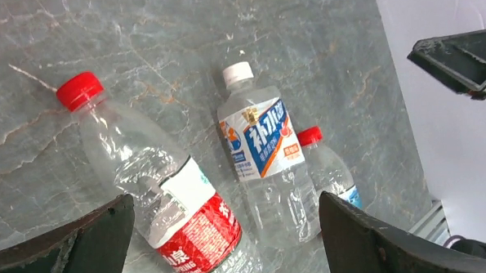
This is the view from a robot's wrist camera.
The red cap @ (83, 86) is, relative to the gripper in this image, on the left.
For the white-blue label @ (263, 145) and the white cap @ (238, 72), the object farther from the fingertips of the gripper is the white cap.
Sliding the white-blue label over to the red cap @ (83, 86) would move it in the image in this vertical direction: up.
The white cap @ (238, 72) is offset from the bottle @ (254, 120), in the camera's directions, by 0.6 inches to the left, 2.1 inches up and 0.8 inches forward.
